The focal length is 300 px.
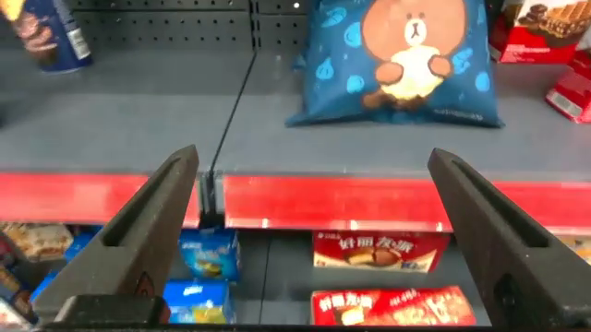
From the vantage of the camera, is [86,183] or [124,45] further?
[124,45]

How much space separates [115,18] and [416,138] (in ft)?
1.512

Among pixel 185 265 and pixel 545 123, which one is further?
pixel 185 265

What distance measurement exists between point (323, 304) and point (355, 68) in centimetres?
37.1

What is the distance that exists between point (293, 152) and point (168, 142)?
11.8 centimetres

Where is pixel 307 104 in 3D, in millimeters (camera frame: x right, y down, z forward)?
(11, -59, 291)

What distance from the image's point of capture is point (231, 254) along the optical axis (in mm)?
556

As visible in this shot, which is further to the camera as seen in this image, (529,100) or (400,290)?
(400,290)

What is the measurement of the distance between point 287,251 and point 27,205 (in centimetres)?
49.4

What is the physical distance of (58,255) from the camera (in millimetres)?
640

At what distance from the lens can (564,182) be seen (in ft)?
0.779

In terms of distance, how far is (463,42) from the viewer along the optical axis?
25.6 cm

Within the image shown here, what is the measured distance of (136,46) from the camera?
0.470 meters

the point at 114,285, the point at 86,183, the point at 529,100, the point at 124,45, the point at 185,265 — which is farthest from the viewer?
the point at 185,265

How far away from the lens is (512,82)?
0.381 meters

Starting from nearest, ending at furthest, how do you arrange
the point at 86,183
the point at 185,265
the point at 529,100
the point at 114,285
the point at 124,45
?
the point at 114,285 → the point at 86,183 → the point at 529,100 → the point at 124,45 → the point at 185,265

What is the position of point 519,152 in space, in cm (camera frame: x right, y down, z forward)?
(19.7, -1.2, 26.3)

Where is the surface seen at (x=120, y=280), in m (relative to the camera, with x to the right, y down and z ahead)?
(-0.039, 0.025, 0.065)

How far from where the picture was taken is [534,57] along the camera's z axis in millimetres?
424

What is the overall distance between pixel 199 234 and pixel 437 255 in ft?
1.529

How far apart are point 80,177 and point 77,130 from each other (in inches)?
2.76

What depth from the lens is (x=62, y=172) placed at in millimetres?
252

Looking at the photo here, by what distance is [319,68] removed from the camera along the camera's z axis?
11.05 inches
